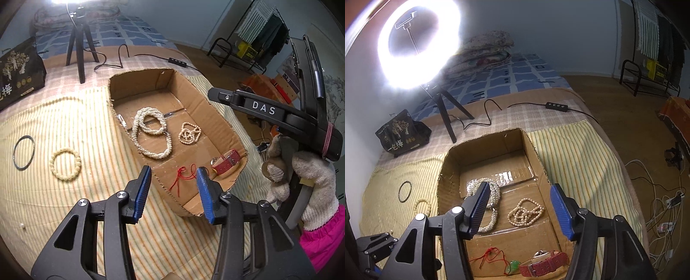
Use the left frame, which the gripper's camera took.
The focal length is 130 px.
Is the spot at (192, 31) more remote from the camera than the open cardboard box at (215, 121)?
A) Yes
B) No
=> A
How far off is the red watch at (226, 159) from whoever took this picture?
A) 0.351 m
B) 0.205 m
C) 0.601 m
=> B
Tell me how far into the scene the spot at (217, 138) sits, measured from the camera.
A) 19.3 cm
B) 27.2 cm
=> B
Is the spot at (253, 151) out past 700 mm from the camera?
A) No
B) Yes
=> A
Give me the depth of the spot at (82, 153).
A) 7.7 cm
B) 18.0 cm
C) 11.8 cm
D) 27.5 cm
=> B
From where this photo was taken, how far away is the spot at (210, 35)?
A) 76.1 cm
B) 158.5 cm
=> B
